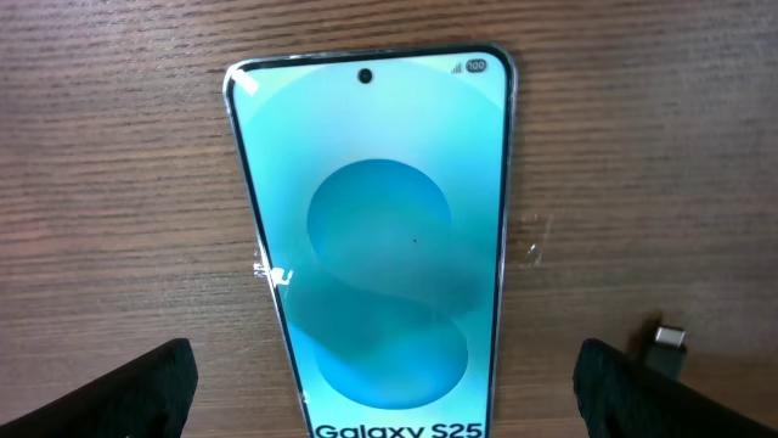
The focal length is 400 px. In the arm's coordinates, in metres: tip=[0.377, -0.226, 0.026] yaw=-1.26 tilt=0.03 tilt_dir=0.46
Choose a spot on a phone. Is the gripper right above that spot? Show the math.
Phone: at (373, 128)
Going straight down, the gripper lands at: (387, 293)
Offset right in the picture ≈ -0.004 m
Offset up in the picture ≈ 0.051 m
Picture right, in the arm's axes = (cos(yaw), sin(yaw)) = (cos(-1.26), sin(-1.26)) = (0.306, -0.952)
Picture up, in the arm's axes = (-sin(yaw), cos(yaw)) = (0.952, 0.306)
Move = offset right · picture right + offset up · picture up = -0.004 · (0.306, -0.952) + 0.051 · (0.952, 0.306) = (0.047, 0.019) m
New position = tip + move = (0.377, -0.226) + (0.047, 0.019) = (0.424, -0.207) m
Distance to move = √(0.047² + 0.019²) = 0.051 m
Lined up (within 0.02 m)? 0.051 ≥ 0.02, so no
